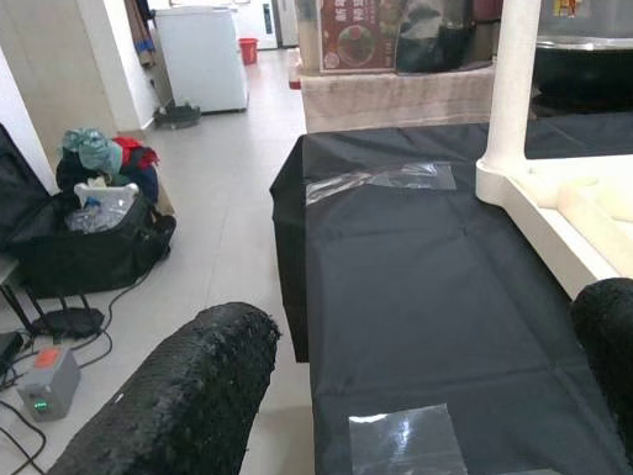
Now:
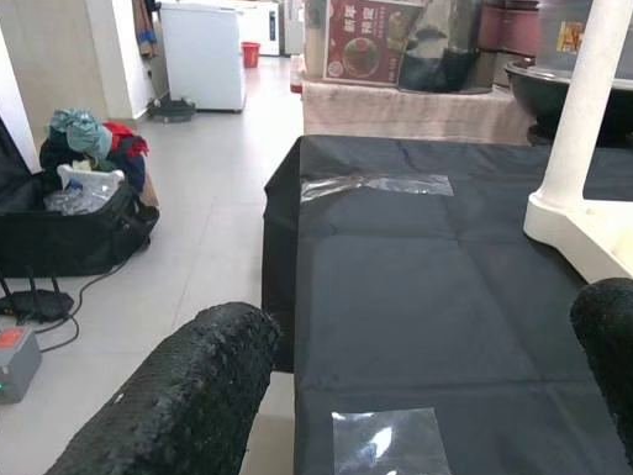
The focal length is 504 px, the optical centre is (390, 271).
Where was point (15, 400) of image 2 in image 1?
[60, 416]
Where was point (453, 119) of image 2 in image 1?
[455, 97]
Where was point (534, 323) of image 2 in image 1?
[543, 308]
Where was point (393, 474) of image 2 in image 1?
[409, 473]
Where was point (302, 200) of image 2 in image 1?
[308, 203]
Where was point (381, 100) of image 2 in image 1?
[381, 87]
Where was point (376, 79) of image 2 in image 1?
[374, 66]
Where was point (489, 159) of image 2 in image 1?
hidden
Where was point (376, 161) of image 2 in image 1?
[378, 153]
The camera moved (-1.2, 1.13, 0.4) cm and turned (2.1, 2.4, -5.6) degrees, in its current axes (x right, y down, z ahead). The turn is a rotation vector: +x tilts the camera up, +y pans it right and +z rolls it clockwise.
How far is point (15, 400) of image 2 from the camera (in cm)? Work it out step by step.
Match in image 1: (60, 416)
Lens distortion: small
Corrected for the turn = (60, 416) rotated by (-2.1, -2.4, 5.6) degrees = (11, 405)
Parallax in y = 405 − 400 = 5 px, too small to triangulate
Depth by eye ≈ 113.6 cm
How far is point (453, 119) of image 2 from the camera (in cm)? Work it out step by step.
Match in image 1: (455, 97)
Lens distortion: small
Corrected for the turn = (455, 97) rotated by (-2.1, -2.4, 5.6) degrees = (449, 124)
Parallax in y = 124 − 119 = 5 px, too small to triangulate
Depth by eye ≈ 118.0 cm
